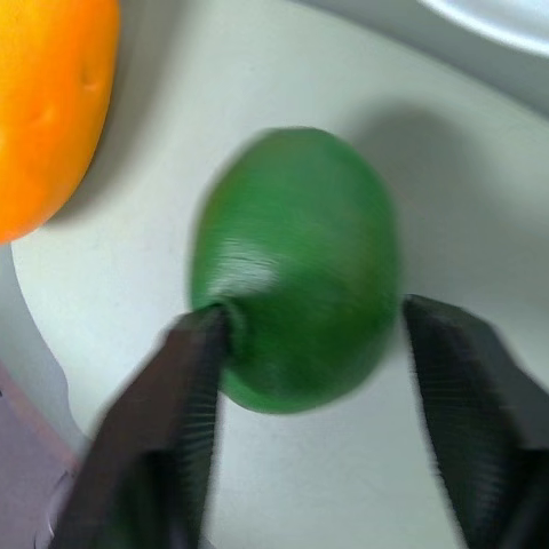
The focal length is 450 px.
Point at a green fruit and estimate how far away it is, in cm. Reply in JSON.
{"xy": [297, 256], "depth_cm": 8.7}
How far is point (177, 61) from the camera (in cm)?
16.5
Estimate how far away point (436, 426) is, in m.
0.079
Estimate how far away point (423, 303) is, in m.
0.086
